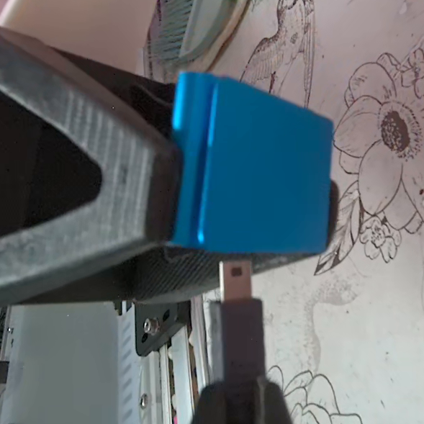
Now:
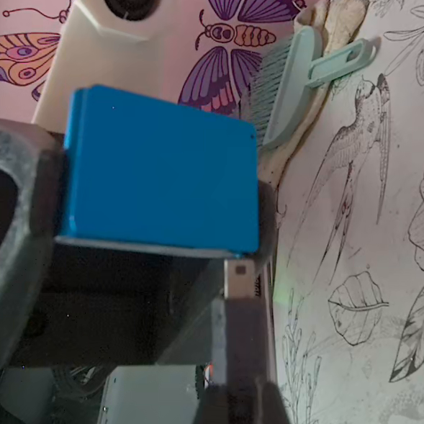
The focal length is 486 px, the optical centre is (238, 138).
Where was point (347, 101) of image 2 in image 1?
[268, 12]
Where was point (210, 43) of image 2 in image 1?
out of view
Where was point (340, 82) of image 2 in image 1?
out of view
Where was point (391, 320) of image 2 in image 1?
hidden
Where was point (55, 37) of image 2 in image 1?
out of view
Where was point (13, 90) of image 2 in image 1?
out of view
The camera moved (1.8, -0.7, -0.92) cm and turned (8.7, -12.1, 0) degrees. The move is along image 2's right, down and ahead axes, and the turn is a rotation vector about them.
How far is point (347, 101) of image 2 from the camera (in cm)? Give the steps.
Same point in image 1: (268, 12)
Lens distortion: small, but non-square pixels can throw off triangulation
Depth ~ 39.0 cm
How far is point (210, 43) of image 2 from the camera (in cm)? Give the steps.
Same point in image 1: out of view, so can't triangulate
Depth ~ 63.4 cm
